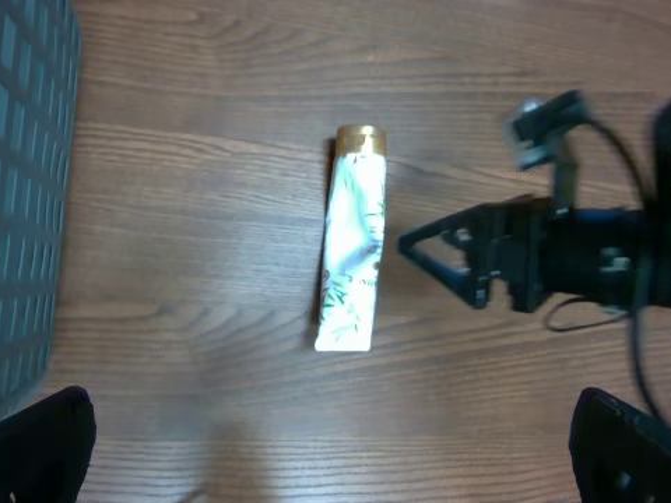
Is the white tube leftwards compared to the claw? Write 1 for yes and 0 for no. 0
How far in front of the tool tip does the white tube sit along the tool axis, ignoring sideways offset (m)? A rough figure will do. 0.32
